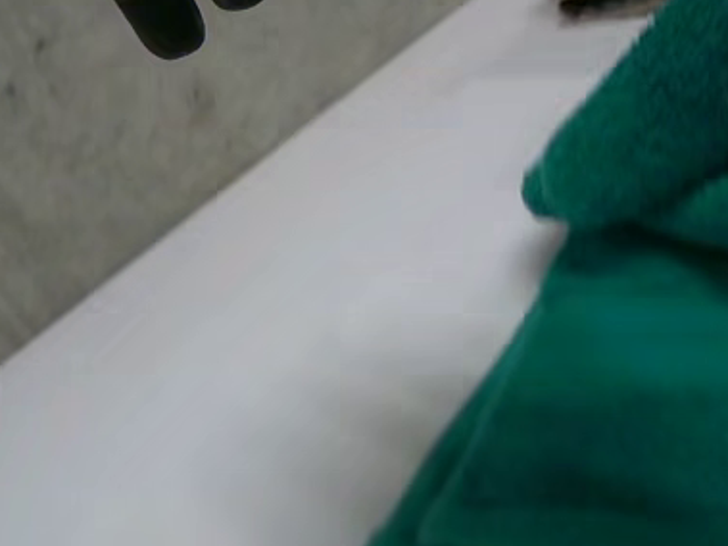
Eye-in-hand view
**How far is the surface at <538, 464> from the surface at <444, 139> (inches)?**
They're about 12.0in apart.

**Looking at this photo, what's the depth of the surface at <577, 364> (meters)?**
The depth is 0.240m.

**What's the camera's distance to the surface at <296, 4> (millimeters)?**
Roughly 672mm.

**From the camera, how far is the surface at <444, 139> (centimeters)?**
I'd say 48.7cm.

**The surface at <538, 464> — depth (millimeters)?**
Its depth is about 218mm.

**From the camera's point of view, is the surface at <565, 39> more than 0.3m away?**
yes

